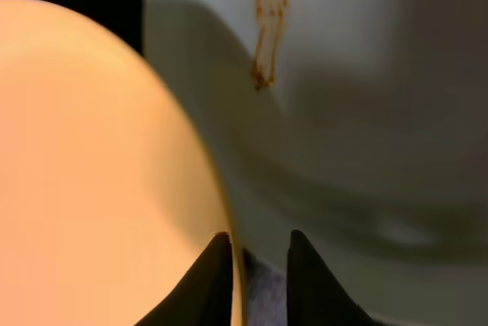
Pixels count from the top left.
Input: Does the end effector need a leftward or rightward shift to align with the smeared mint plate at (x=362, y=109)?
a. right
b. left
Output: a
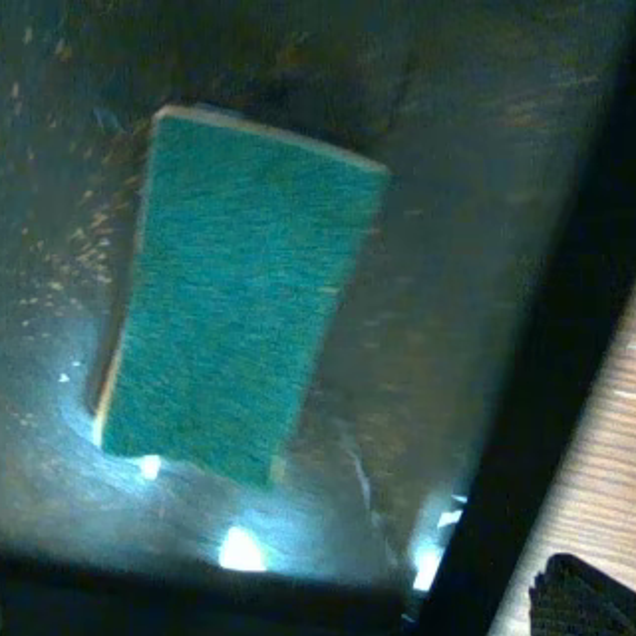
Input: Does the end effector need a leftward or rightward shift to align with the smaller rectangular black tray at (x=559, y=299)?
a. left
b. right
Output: b
